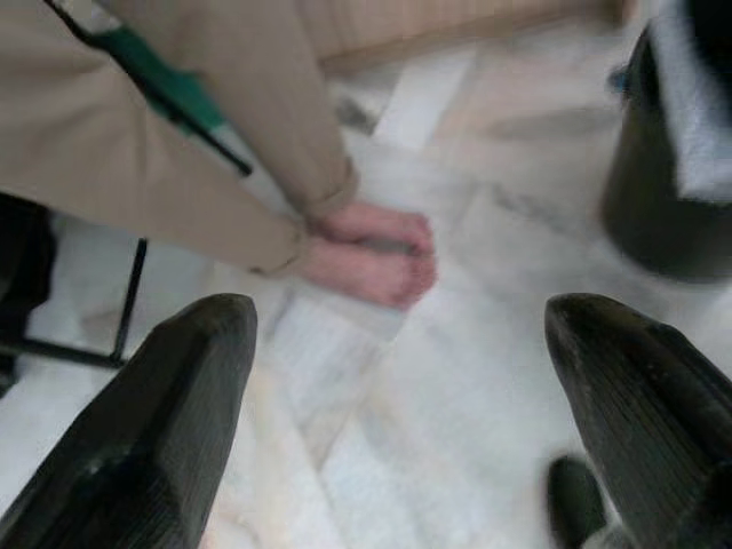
| the point at (116,196) or the point at (504,468) in front | point at (116,196) |
| real distance the beige trouser leg at pixel (150,127) to the point at (279,350) (millimeters) | 428 |
| the point at (650,519)–the point at (191,291) distance (millimeters) | 845 |
